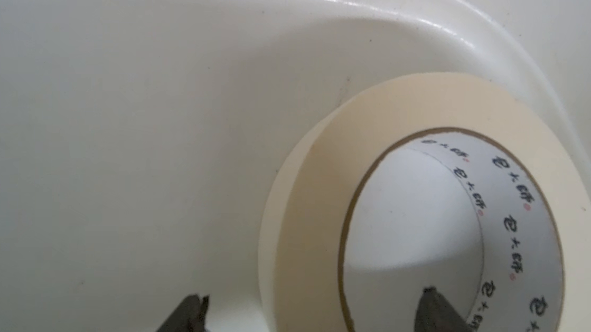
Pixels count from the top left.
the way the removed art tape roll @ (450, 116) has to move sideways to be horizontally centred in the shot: left.
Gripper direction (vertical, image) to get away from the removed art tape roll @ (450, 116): down.
